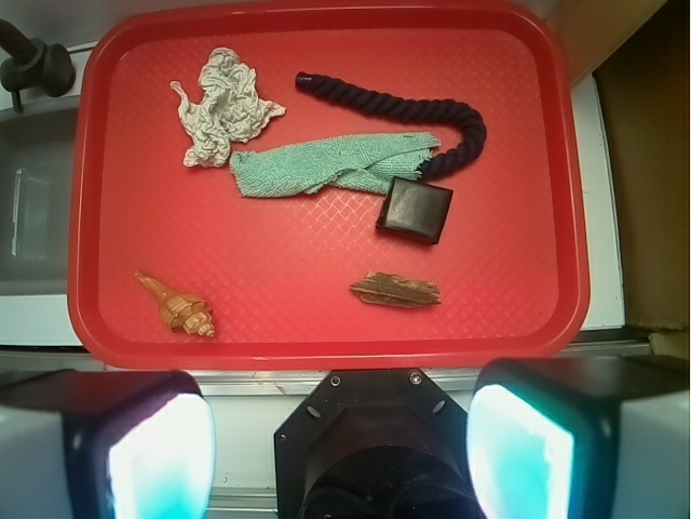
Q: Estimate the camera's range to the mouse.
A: This image doesn't seem to have a mouse in it.
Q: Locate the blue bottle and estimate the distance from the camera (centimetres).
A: I can't spot any blue bottle.
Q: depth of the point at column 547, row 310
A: 26.6 cm
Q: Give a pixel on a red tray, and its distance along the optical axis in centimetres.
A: column 293, row 250, 27.5 cm
